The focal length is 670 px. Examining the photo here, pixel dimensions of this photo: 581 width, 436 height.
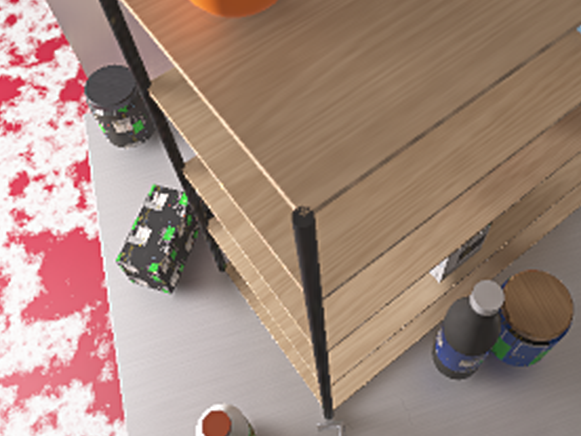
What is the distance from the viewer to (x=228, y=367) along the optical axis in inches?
34.76

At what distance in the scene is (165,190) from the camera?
35.68 inches

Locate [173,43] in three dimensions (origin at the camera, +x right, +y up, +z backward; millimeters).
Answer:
(-71, 105, -394)

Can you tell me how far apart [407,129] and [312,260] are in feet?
0.294

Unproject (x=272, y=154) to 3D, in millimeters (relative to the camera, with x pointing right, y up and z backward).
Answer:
(-10, 34, -356)

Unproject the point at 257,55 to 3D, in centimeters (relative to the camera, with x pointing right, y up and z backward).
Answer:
(-2.0, 9.5, -38.5)

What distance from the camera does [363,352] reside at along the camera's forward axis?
0.730 meters

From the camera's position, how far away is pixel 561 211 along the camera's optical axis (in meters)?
0.930

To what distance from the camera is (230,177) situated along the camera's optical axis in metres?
0.512

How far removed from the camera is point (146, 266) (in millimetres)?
862

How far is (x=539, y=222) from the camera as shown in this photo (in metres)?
0.926

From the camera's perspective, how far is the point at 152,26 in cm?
40.1

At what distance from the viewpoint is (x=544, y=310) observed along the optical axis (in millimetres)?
756
